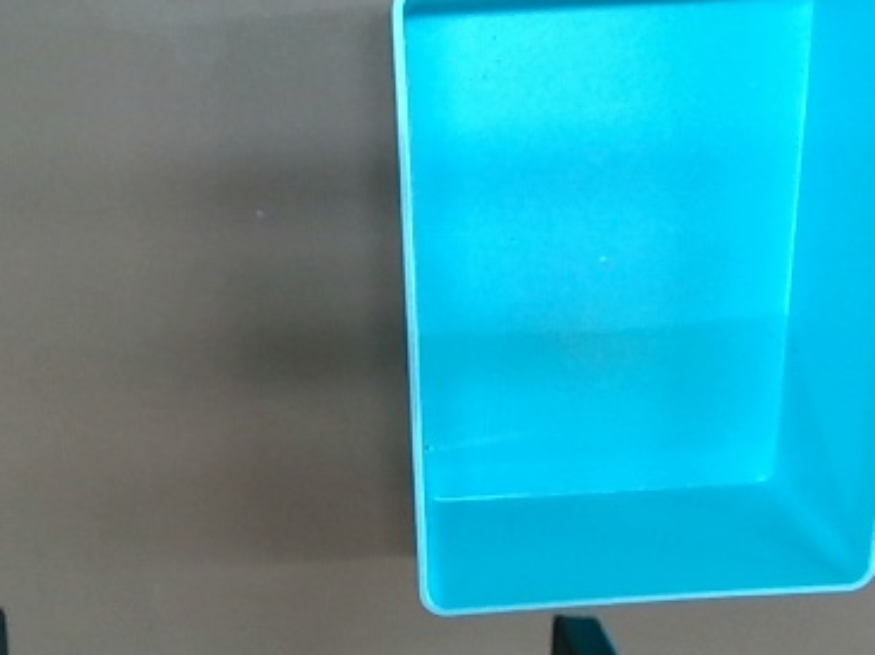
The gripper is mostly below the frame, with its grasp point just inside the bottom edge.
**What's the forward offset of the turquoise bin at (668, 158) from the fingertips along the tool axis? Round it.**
36 centimetres.

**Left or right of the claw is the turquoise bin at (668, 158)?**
Right.

